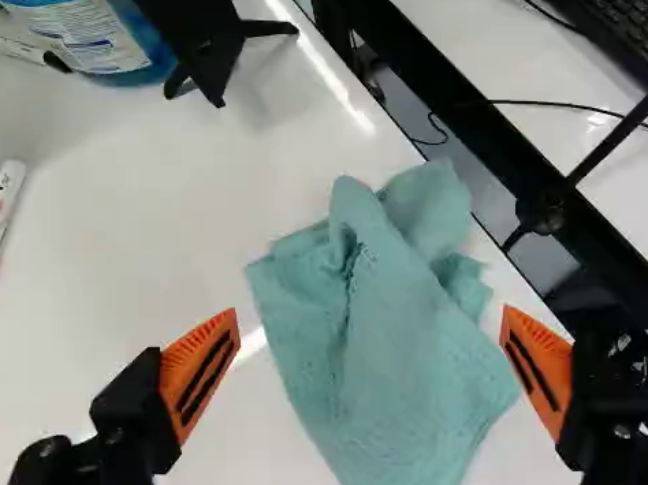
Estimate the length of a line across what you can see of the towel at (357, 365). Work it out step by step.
Actual size ≈ 15.1 cm
Edge pixels: (285, 388), (477, 329)
Size in pixels = √((477 − 285)² + (388 − 329)²) = 201 px
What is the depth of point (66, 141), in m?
0.330
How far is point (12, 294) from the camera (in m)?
0.289
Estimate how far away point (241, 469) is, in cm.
24.6
